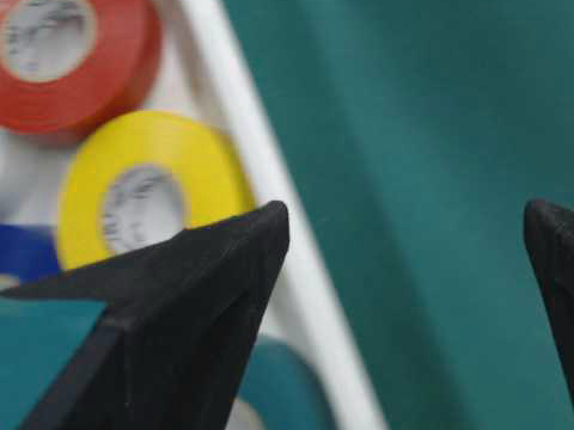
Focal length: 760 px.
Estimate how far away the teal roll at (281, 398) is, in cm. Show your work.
True size: about 2.2 cm
Edges: (258, 415), (314, 375)
Size in pixels = sqrt((314 - 258)^2 + (415 - 375)^2) = 69 px
Distance from the camera = focal length * true size / size in pixels = 760 * 2.2 / 69 = 24.2 cm
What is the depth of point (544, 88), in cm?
24.0
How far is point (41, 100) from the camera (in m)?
0.271
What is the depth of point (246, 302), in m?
0.155
